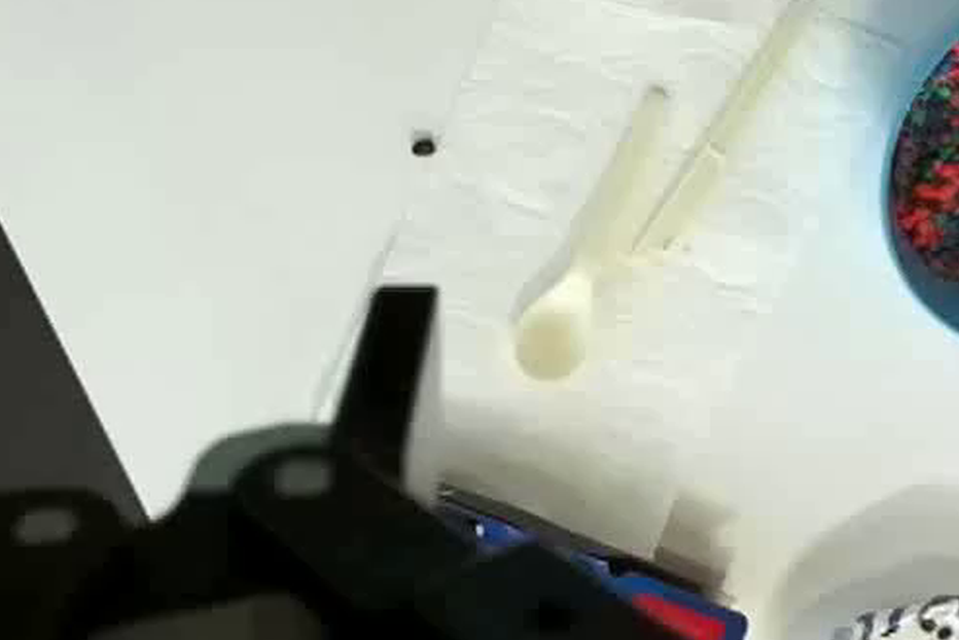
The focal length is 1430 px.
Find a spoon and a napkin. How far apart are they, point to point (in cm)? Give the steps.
Spoon: at (551, 327), depth ~ 67.0 cm
Napkin: at (629, 16), depth ~ 62.1 cm
Offset in the image plane ~ 14.4 cm
Depth offset = 67.0 - 62.1 = 4.9 cm
Total distance = sqrt(offset in the image plane**2 + depth offset**2) = sqrt(14.4**2 + 4.9**2) = 15.2 cm
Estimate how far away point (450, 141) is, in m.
0.632
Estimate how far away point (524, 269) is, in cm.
65.9
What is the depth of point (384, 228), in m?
0.644
